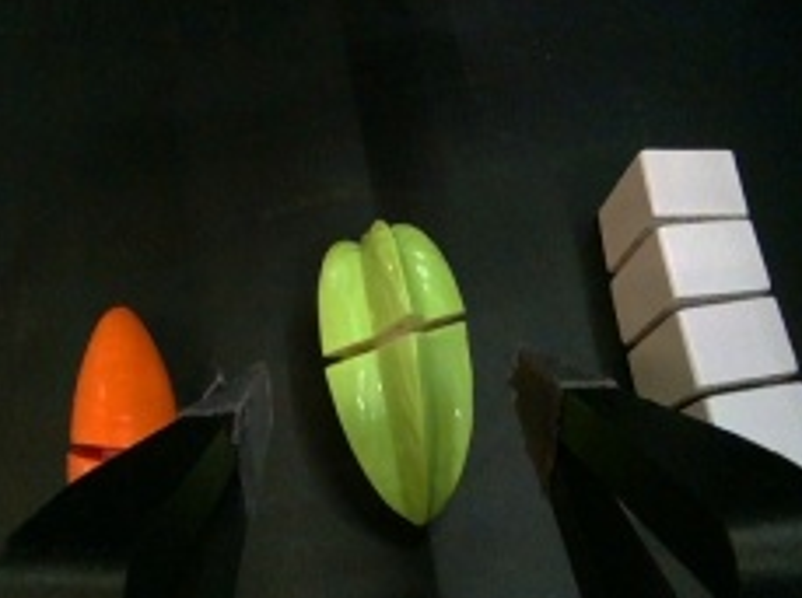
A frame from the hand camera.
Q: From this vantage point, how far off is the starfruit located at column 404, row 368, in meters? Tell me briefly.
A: It's about 0.168 m away.
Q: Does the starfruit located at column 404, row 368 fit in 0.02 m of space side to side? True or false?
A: False
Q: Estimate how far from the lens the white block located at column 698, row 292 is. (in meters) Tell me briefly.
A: Depth: 0.181 m.
